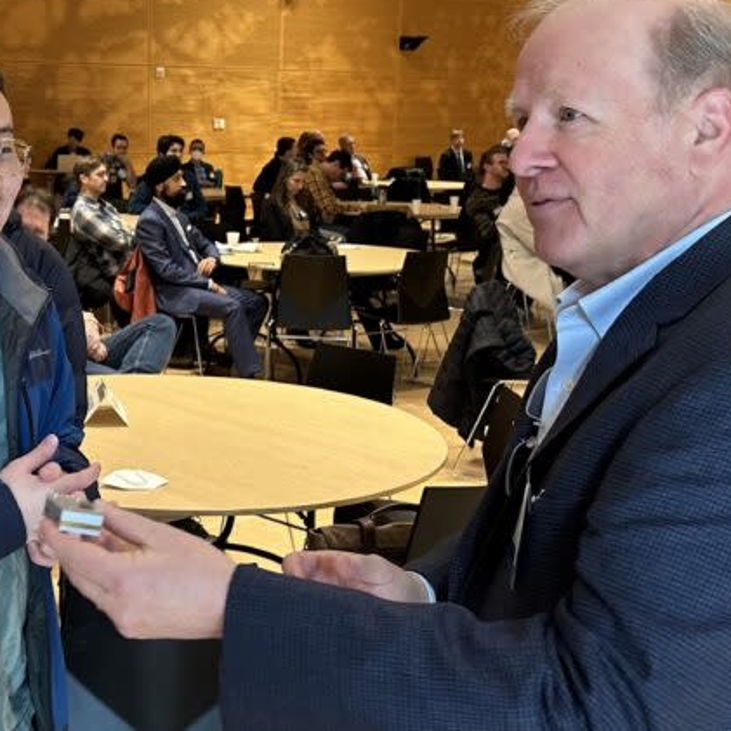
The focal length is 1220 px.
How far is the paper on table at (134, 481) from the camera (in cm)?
296.5
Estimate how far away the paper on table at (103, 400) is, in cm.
356.2
